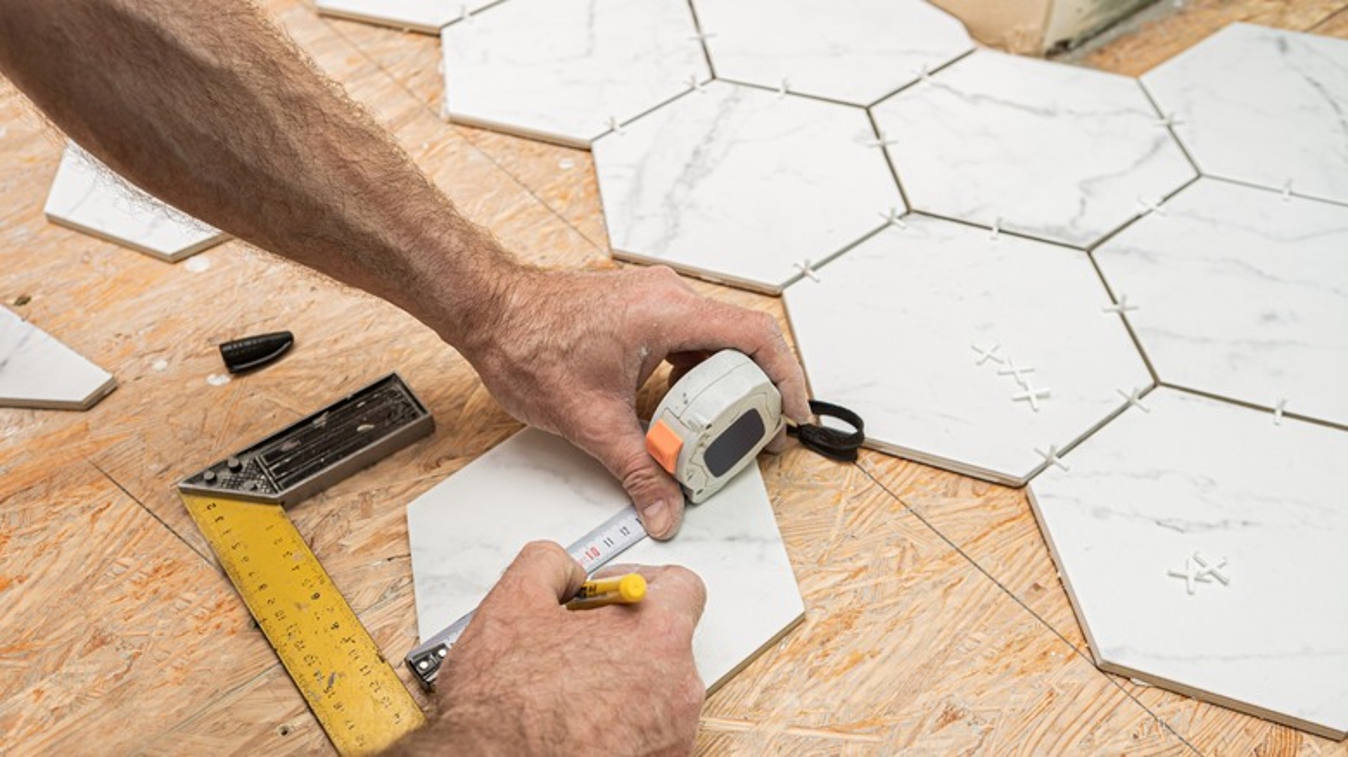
> Give the true size of the white hexagon tile @ (966,348) along its longest axis. Measure in inches. Digits only.
7.5
